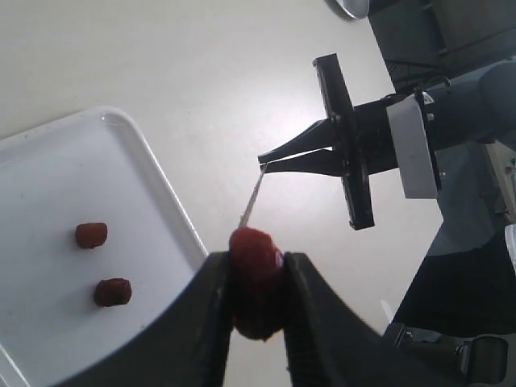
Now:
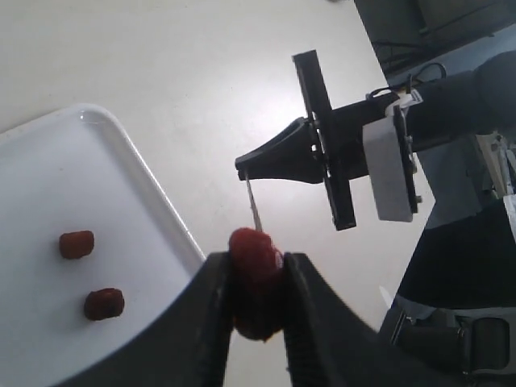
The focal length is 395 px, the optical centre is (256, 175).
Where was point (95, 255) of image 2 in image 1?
[107, 246]
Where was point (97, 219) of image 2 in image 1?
[111, 213]
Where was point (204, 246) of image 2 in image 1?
[208, 246]
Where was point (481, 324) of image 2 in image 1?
[480, 341]
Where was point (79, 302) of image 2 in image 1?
[90, 289]
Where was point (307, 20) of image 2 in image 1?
[321, 37]
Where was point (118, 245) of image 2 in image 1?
[128, 239]
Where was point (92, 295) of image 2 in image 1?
[102, 283]
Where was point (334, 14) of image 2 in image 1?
[349, 33]
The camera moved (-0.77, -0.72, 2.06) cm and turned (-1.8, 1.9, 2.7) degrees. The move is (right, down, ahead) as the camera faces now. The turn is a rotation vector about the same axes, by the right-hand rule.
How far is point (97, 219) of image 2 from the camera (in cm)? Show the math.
Same point in image 1: (111, 213)
Lens distortion: small
With the camera's turn undone = (111, 213) rotated by (1.8, -1.9, -2.7) degrees = (98, 208)
Shift in y = 208 - 219 = -11 px
Pixels from centre = 208 - 175 = 33 px
Depth = (focal length * move down - pixels from centre * move ahead) / shift = (395 * (-0.72) - 33 * 2.06) / (-11) = (-284.4 - 67.98) / (-11) = -352.38 / (-11) = 32.0 cm
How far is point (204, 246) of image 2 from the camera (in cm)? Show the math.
Same point in image 1: (208, 246)
Lens distortion: small
With the camera's turn undone = (208, 246) rotated by (1.8, -1.9, -2.7) degrees = (198, 236)
Shift in y = 236 - 246 = -10 px
Pixels from centre = 236 - 175 = 61 px
Depth = (focal length * move down - pixels from centre * move ahead) / shift = (395 * (-0.72) - 61 * 2.06) / (-10) = (-284.4 - 125.66) / (-10) = -410.06 / (-10) = 41.0 cm
